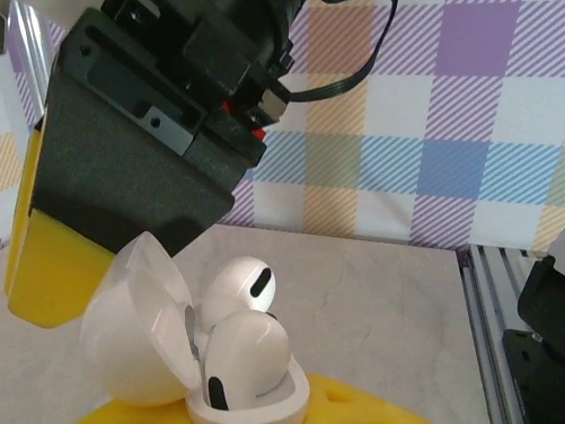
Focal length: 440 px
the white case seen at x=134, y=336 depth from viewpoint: 5.9 centimeters
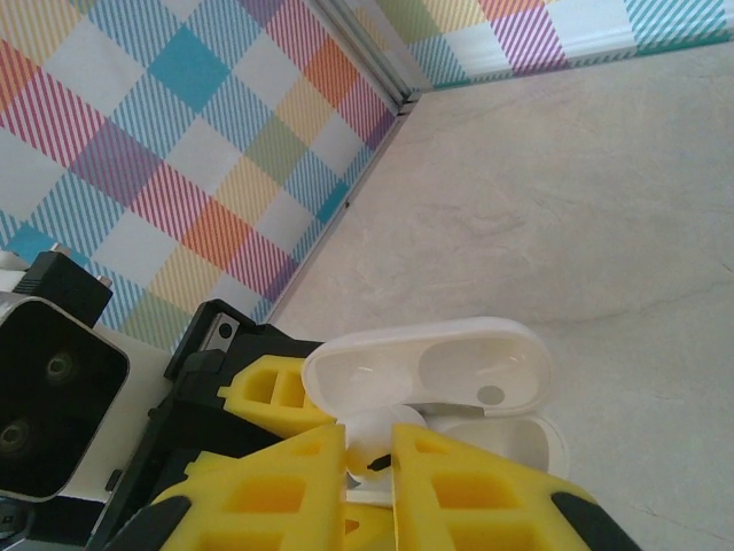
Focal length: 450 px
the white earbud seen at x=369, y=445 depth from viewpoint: 10.0 centimeters
